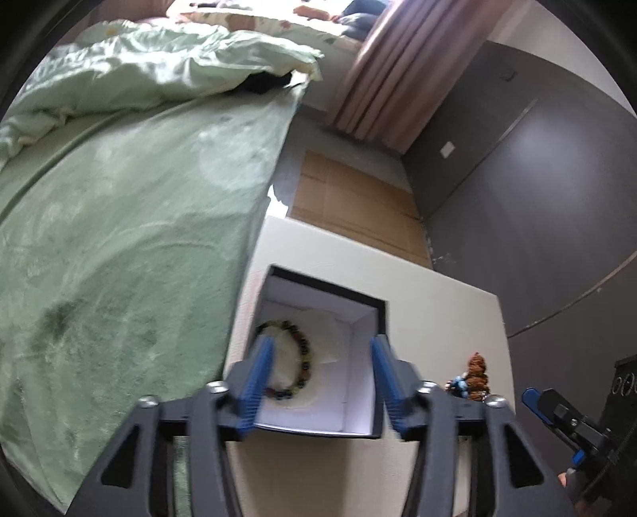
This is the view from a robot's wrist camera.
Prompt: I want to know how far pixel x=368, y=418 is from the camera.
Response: 6.3 inches

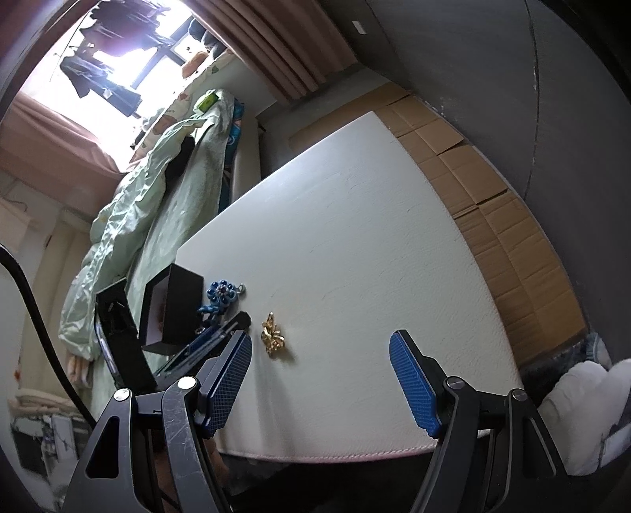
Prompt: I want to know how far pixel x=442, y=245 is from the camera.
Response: 6.6 inches

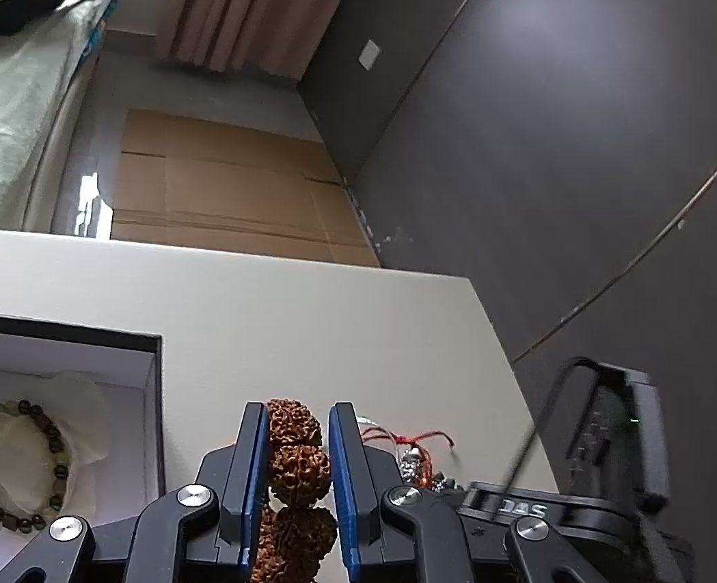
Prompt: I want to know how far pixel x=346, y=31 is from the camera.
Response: 52.1 inches

